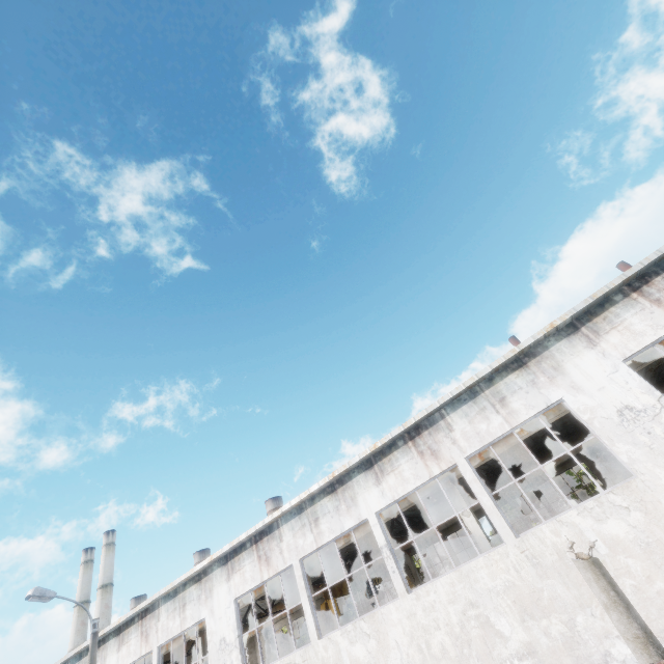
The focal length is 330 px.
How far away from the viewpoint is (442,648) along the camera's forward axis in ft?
32.9

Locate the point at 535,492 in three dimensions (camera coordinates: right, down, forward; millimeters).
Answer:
(15179, 11935, 24719)

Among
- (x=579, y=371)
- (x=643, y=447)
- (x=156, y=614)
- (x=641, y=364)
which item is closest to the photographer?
(x=643, y=447)

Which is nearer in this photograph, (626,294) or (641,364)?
(626,294)

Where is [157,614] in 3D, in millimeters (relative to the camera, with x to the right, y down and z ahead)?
(-9091, 14703, 17266)

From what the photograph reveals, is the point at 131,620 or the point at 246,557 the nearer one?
the point at 246,557

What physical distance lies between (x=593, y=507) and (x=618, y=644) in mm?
2983

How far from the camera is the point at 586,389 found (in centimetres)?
1045

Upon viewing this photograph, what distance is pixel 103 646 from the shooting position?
1869 cm

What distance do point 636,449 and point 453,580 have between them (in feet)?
21.8

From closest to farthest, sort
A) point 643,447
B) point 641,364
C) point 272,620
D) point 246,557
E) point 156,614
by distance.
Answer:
point 643,447
point 641,364
point 272,620
point 246,557
point 156,614

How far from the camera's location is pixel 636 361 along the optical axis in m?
12.3

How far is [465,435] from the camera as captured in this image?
12.0 m

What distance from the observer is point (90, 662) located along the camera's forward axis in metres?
12.2

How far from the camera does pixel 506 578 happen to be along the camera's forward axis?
9797mm

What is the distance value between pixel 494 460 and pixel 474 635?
15.0 metres

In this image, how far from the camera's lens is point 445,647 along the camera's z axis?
9.99m

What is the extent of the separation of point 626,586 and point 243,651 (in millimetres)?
14212

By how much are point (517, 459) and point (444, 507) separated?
7.41 m

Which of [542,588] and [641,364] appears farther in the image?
[641,364]

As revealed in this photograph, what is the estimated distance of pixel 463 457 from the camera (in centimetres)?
1175

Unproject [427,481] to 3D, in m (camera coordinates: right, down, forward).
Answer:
(3.54, 5.53, 12.25)

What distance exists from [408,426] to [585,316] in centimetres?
722
